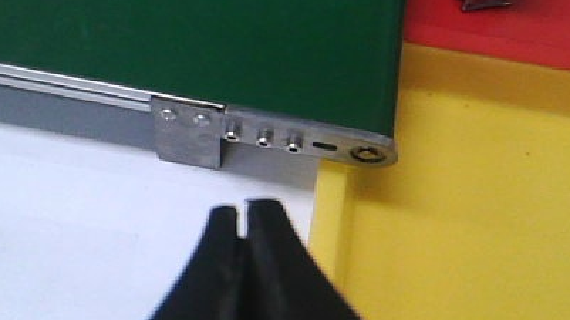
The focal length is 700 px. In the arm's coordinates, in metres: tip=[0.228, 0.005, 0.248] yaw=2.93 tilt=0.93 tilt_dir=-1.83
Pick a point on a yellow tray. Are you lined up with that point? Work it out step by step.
Yellow tray: at (516, 256)
Spot straight below the gripper: below the picture
Error right in the picture ≈ 0.145 m
Error up in the picture ≈ 0.075 m
Picture right, in the arm's axes = (cos(yaw), sin(yaw)) = (cos(2.93), sin(2.93)) = (-0.978, 0.210)
Picture up, in the arm's axes = (-sin(yaw), cos(yaw)) = (-0.210, -0.978)
Move = error right · picture right + error up · picture up = 0.145 · (-0.978, 0.210) + 0.075 · (-0.210, -0.978) = (-0.158, -0.043) m
Target = tip + move = (0.228, 0.005) + (-0.158, -0.043) = (0.070, -0.038) m
Length of the move = √((-0.158)² + (-0.043)²) = 0.164 m
Lined up (within 0.02 m)? 0.164 ≥ 0.02, so no
